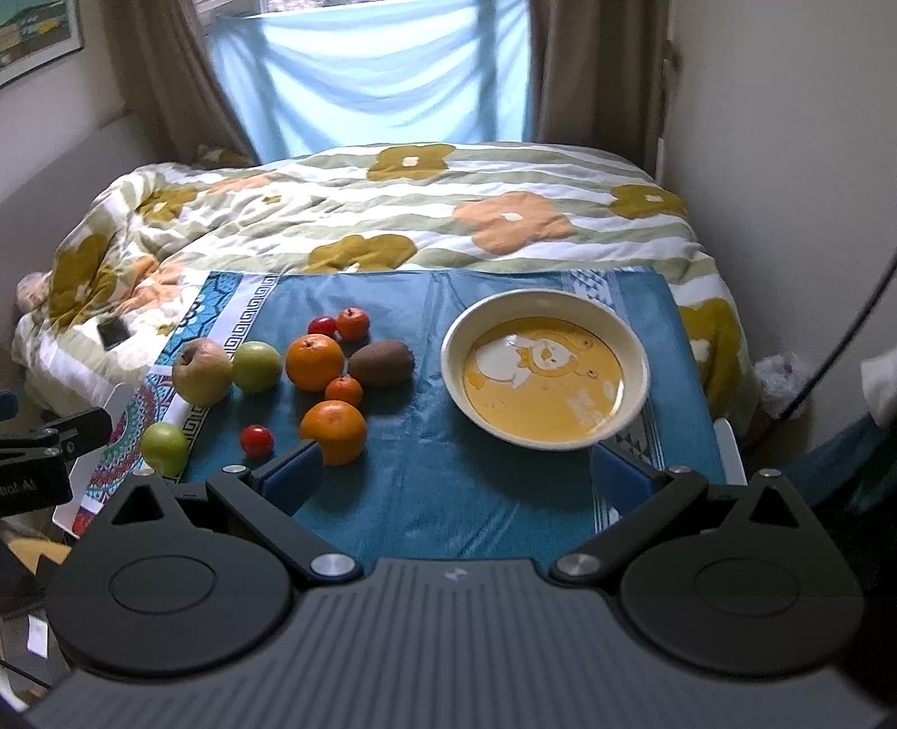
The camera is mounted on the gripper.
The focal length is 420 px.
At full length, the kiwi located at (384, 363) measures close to 66 millimeters.
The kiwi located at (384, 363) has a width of 45 millimeters.
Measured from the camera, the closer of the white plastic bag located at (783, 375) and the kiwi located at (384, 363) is the kiwi.
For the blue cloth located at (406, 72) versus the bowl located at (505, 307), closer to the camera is the bowl.
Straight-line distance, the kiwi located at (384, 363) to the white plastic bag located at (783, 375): 849 millimeters.
